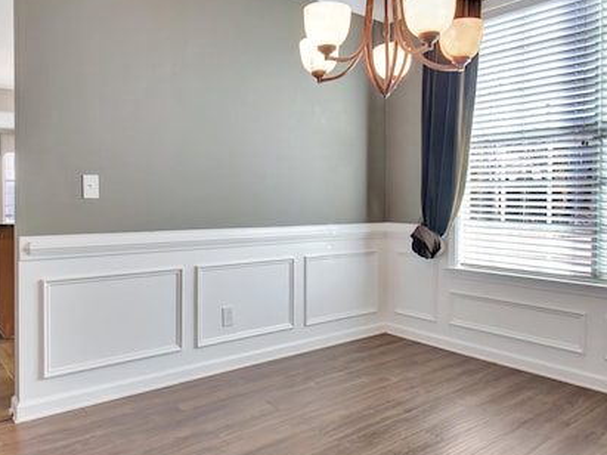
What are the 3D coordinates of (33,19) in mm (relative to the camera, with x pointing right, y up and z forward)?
(-1380, 1058, 2440)

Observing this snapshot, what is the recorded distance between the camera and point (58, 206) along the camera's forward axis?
2591 millimetres

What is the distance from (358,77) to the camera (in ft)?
13.3

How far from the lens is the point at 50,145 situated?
2545 millimetres

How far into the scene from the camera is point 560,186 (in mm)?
3294

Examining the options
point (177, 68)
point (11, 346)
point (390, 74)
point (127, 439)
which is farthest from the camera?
point (11, 346)

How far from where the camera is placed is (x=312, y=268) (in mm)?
3804

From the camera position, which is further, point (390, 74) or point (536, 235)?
point (536, 235)

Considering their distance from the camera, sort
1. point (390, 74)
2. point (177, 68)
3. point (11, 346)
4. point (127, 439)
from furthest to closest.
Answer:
point (11, 346) > point (177, 68) > point (127, 439) > point (390, 74)

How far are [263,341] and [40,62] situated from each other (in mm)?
2225

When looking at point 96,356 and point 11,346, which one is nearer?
point 96,356

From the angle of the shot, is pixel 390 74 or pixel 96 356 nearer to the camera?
pixel 390 74

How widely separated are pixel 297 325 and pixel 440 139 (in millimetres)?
1727

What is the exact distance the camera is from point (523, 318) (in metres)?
3.50

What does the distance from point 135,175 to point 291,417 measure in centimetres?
159

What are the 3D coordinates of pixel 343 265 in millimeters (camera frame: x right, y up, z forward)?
(309, -293, 4029)

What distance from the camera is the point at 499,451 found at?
2.40 meters

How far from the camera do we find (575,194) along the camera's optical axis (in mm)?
3231

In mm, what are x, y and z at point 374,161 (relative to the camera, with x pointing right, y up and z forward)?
(584, 552, 4207)

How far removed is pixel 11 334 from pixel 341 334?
263 centimetres

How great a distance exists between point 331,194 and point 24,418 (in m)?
2.46

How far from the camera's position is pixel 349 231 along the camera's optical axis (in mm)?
4037

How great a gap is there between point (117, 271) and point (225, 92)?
1318mm
